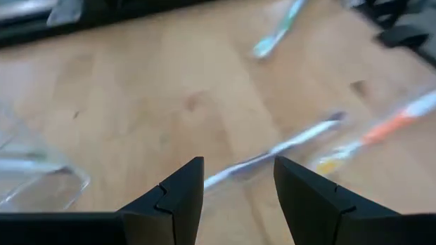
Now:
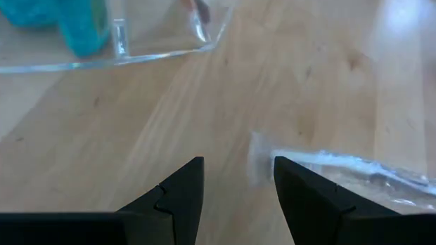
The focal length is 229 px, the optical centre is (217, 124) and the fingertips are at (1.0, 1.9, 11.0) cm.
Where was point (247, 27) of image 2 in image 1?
[107, 146]
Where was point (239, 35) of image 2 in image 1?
[104, 157]
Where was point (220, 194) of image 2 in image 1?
out of view
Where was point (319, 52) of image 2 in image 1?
[164, 118]
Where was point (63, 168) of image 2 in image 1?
out of view
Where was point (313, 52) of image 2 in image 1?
[160, 122]
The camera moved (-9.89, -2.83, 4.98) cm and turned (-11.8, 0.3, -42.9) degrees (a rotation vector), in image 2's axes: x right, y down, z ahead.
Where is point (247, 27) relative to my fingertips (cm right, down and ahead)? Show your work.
Same point in image 1: (107, 146)
Lens distortion: small
Corrected for the turn = (107, 146) rotated by (11.8, -0.3, 42.9) degrees = (134, 18)
Parallax in x = 134 - 247 = -113 px
Pixels from centre = 134 - 217 = -83 px
Depth = (focal length · move right - pixels from centre · move ahead) / parallax = (229 · (-9.89) - (-83) · 4.98) / (-113) = (-2264.81 - (-413.34)) / (-113) = -1851.47 / (-113) = 16.4 cm
Right of the camera = (x - centre x) · depth / focal length = (247 - 217) · 16.4 / 229 = 2.1 cm
Down from the camera = (y - centre y) · depth / focal length = (27 - 124) · 16.4 / 229 = -6.9 cm
Offset = (right, down, depth) - fingertips = (2.1, -6.9, 16.4) - (1.0, 1.9, 11.0) = (1.1, -8.8, 5.4) cm
If I closed now, would that point be between the fingertips? no
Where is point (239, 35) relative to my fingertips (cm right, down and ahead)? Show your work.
Same point in image 1: (104, 157)
Lens distortion: small
Corrected for the turn = (104, 157) rotated by (11.8, -0.3, 42.9) degrees = (125, 25)
Parallax in x = 125 - 239 = -114 px
Pixels from centre = 125 - 217 = -92 px
Depth = (focal length · move right - pixels from centre · move ahead) / parallax = (229 · (-9.89) - (-92) · 4.98) / (-114) = (-2264.81 - (-458.16)) / (-114) = -1806.65 / (-114) = 15.8 cm
Right of the camera = (x - centre x) · depth / focal length = (239 - 217) · 15.8 / 229 = 1.5 cm
Down from the camera = (y - centre y) · depth / focal length = (35 - 124) · 15.8 / 229 = -6.1 cm
Offset = (right, down, depth) - fingertips = (1.5, -6.1, 15.8) - (1.0, 1.9, 11.0) = (0.5, -8.0, 4.8) cm
If I closed now, would that point be between the fingertips? no
